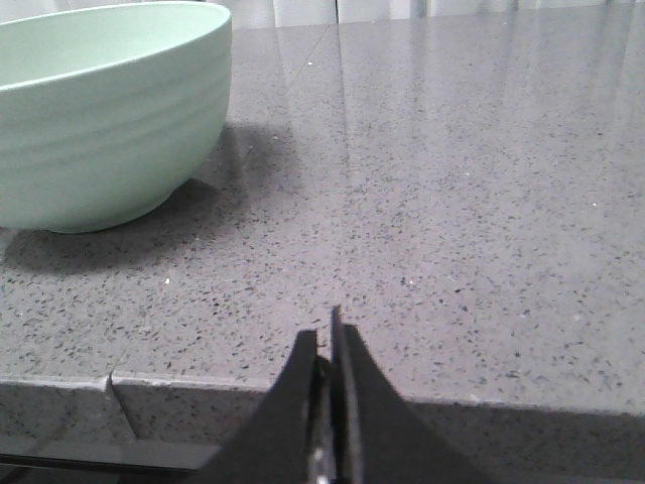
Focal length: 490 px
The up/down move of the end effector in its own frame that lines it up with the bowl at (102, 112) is 4.4 centimeters up.
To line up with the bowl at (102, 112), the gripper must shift left.
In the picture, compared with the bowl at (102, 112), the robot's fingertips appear lower.
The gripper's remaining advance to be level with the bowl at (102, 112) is 11.1 centimeters.
